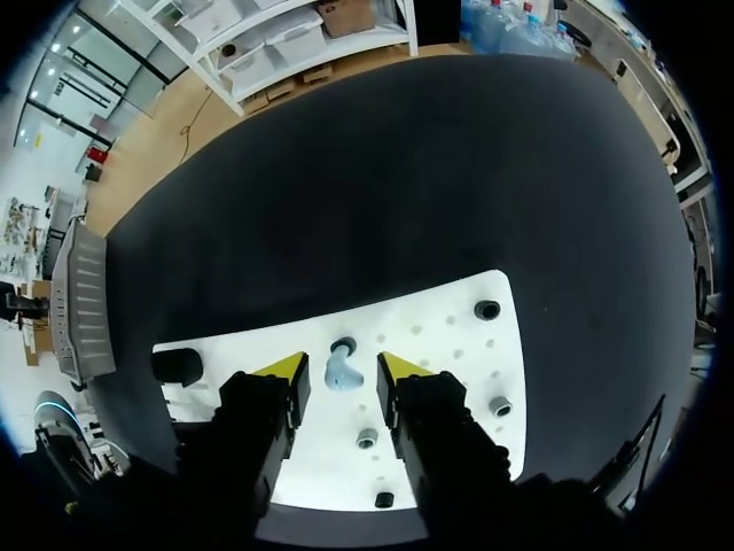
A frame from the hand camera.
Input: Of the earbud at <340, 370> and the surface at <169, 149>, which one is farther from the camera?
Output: the surface at <169, 149>
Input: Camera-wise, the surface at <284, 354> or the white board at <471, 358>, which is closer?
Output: the white board at <471, 358>
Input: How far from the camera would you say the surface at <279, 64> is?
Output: 0.942 meters
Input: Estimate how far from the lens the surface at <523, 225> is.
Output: 0.125 meters
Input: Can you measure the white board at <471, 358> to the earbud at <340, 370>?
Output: 0.074 meters
